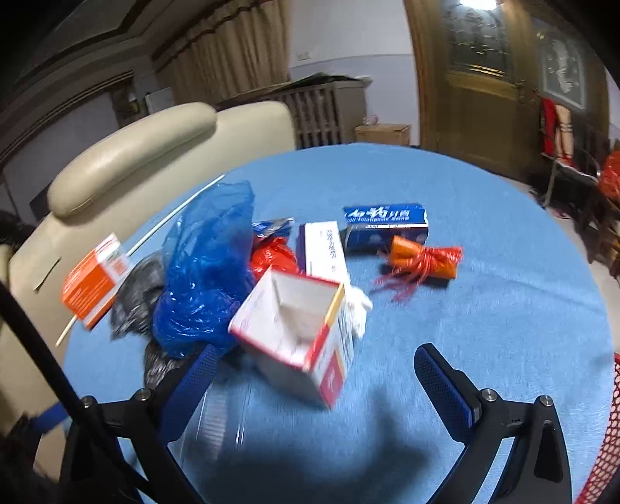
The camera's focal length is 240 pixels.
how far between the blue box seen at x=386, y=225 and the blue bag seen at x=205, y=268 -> 16.4 cm
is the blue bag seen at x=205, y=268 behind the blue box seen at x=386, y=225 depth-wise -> no
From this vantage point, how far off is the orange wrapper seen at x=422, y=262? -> 19.1 cm
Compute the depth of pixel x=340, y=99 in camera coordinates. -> 155.6 cm
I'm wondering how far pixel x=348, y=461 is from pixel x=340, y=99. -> 210.3 cm
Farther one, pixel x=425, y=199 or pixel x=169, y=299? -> pixel x=425, y=199
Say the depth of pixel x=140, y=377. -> 17.5 cm
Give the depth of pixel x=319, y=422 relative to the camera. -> 13.8 cm
